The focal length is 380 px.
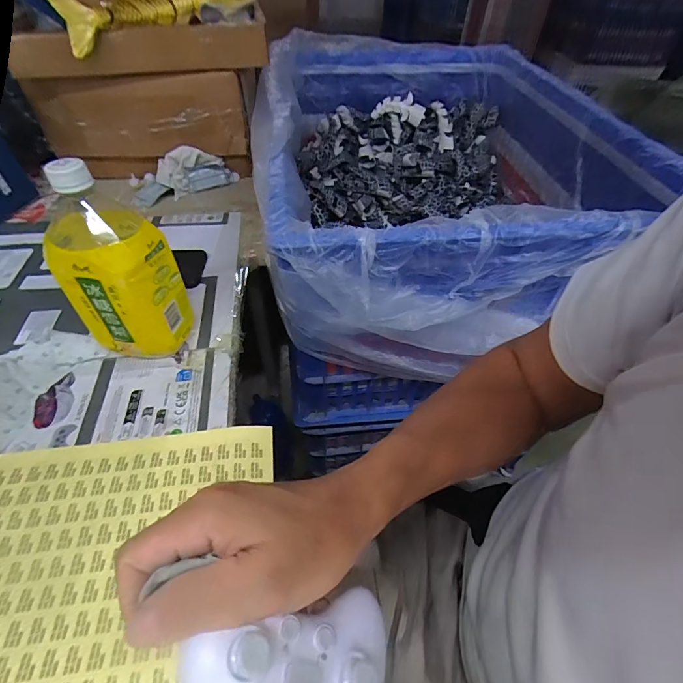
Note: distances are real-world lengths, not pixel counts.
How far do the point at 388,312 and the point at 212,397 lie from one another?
0.738 feet

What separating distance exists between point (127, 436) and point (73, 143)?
0.583 meters

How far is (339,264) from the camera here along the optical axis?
44.4 centimetres

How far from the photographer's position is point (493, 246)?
0.452 m

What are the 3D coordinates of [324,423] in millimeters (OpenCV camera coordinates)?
(-32, 161, 750)

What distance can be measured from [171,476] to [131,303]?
166mm

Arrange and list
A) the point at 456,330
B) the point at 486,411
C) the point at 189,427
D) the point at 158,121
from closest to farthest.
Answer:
the point at 486,411 < the point at 189,427 < the point at 456,330 < the point at 158,121

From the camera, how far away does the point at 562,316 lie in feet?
0.930

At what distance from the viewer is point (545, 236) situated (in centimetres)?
45.4

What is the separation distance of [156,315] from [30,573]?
0.232 metres

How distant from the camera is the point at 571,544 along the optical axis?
0.782 ft

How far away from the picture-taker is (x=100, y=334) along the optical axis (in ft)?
1.336

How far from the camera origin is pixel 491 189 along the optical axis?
3.200 ft

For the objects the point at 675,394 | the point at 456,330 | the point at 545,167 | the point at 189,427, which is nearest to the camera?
the point at 675,394

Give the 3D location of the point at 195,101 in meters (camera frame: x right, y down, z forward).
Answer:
(-0.237, -0.390, 0.626)

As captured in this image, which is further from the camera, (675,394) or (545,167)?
(545,167)

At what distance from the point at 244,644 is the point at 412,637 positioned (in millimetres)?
313

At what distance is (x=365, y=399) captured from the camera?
756 mm

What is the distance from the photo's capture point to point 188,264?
1.734ft

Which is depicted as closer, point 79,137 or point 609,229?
point 609,229

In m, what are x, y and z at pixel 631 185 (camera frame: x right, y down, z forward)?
(0.484, -0.260, 0.640)

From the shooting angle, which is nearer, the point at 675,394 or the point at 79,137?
the point at 675,394

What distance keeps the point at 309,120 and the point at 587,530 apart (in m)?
1.083
